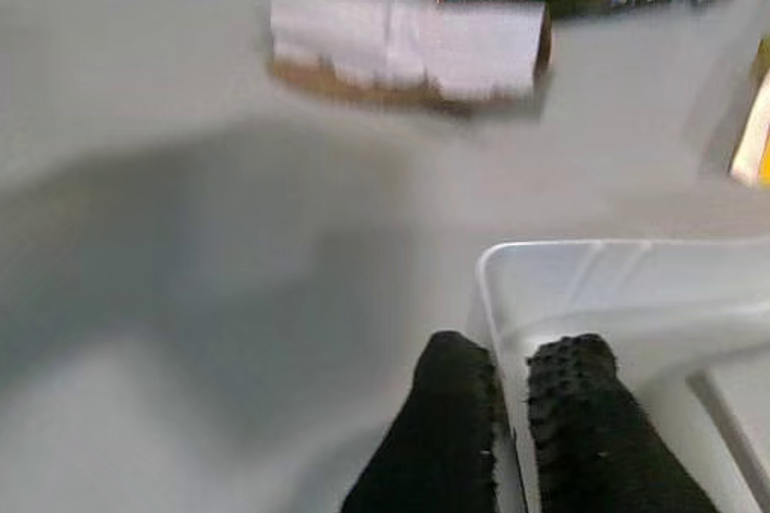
width of the small white paper slip at pixel <475, 49> in scene: 1 inch
the small white paper slip at pixel <475, 49> depth (from camera): 7 inches
